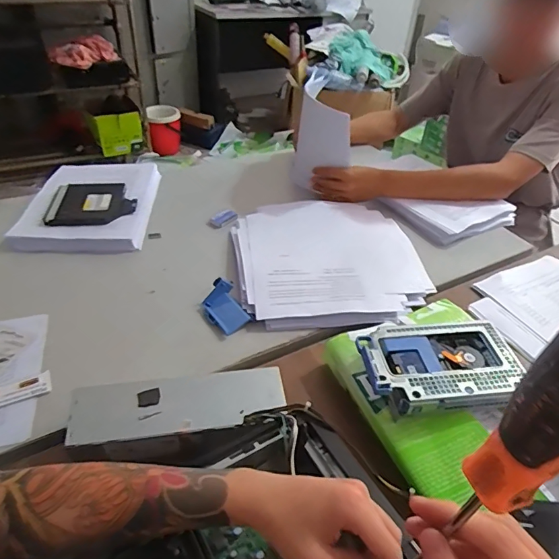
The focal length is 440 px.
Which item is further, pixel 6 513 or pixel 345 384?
pixel 345 384

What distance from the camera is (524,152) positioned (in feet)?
3.210

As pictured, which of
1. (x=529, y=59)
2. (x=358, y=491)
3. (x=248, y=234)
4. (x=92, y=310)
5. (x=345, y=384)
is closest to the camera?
(x=358, y=491)

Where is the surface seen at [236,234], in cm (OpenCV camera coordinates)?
(-8.5, -8.9, 87.2)

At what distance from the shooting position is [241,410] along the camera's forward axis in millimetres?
513

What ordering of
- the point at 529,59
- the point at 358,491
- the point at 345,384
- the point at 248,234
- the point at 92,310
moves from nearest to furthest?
the point at 358,491, the point at 345,384, the point at 92,310, the point at 248,234, the point at 529,59

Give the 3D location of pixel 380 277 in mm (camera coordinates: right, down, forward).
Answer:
(176, -4, 770)

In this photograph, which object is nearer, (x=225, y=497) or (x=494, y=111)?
(x=225, y=497)

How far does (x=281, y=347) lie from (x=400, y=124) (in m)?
0.879

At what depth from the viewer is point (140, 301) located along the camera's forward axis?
73.9 cm

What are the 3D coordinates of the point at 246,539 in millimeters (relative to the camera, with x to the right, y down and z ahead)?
(-34, 270, 461)

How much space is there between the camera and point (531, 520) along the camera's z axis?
389mm

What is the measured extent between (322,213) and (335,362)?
352 mm

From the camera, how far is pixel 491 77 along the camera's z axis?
1.105 meters

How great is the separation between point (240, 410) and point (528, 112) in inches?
38.69

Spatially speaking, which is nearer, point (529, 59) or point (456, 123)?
point (529, 59)

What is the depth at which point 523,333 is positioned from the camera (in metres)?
0.730

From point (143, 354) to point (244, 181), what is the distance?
589 mm

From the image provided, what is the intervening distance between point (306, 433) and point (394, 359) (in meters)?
0.141

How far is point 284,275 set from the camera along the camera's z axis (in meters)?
0.743

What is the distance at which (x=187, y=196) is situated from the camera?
0.971 meters

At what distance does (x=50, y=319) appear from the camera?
719 millimetres

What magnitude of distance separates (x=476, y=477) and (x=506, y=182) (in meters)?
0.902
